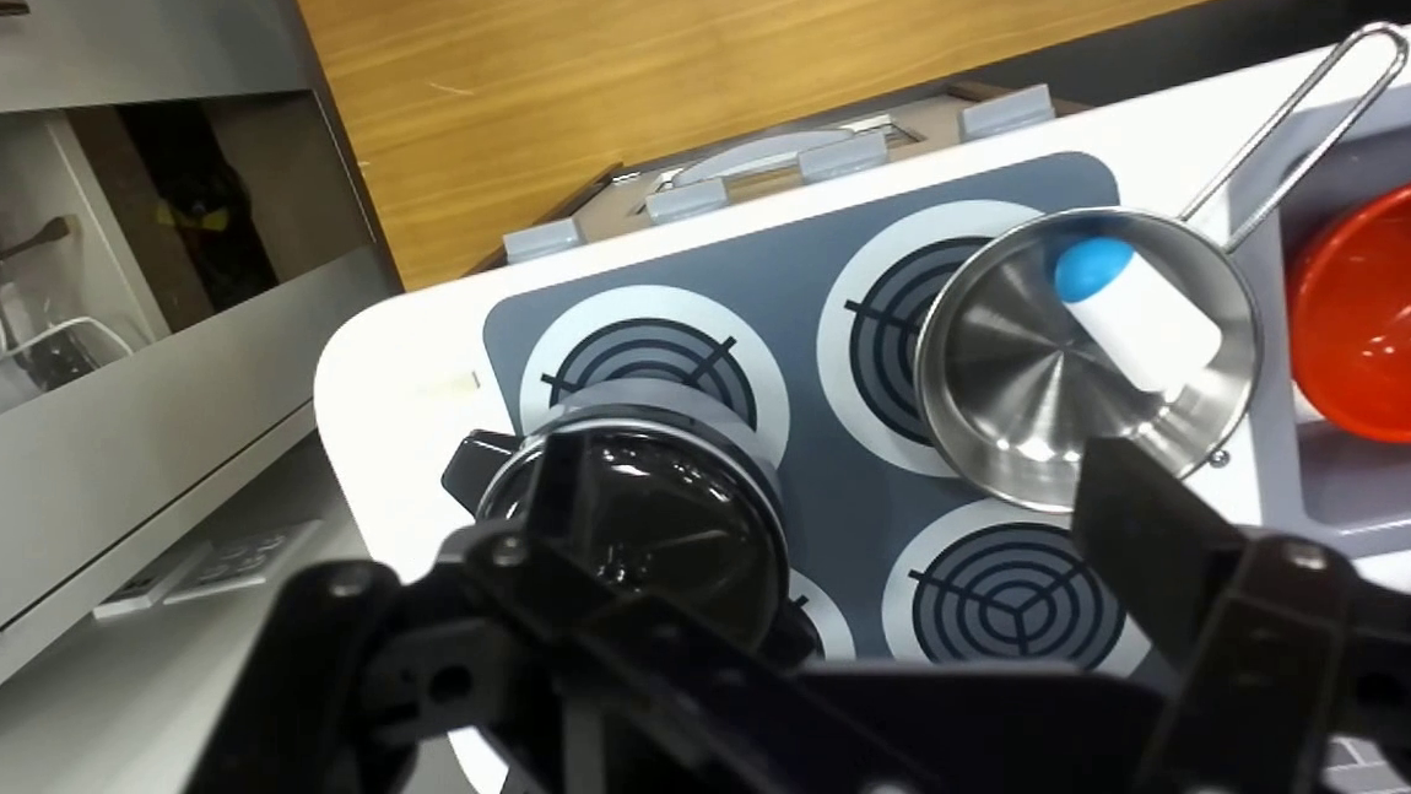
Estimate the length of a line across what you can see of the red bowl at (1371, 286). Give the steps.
Actual size ≈ 9.5 cm
Opposite edges: (1371, 201), (1371, 438)
Size in the image = 438 − 201 = 237 px
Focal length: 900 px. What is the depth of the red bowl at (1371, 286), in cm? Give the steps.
Distance from the camera = focal length × actual size ÷ size in the image = 900 × 9.5 ÷ 237 = 36.1 cm
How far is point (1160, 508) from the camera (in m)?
0.135
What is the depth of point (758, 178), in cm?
40.9
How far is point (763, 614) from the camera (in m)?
0.340
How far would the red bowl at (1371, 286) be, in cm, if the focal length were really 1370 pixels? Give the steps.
Distance from the camera = focal length × actual size ÷ size in the image = 1370 × 9.5 ÷ 237 = 54.9 cm
